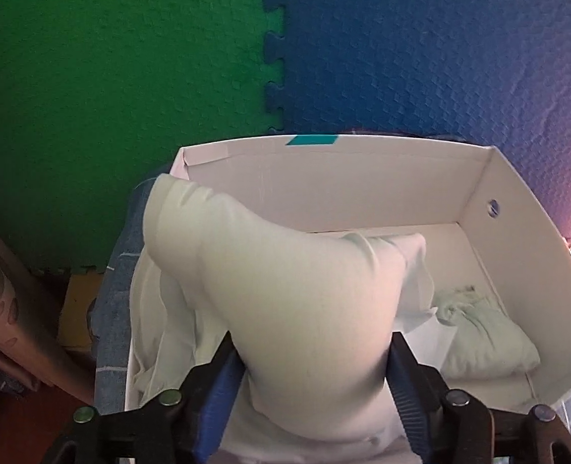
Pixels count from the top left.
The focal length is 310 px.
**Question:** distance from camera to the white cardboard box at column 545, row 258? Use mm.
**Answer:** 193

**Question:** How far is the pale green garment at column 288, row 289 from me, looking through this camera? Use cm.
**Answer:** 9.7

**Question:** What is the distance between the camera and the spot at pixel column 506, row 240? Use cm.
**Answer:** 24.8

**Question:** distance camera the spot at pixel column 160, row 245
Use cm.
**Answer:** 11.2

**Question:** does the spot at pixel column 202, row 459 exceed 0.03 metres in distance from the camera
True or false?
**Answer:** True.

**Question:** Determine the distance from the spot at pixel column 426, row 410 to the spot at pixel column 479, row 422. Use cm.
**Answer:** 1.5

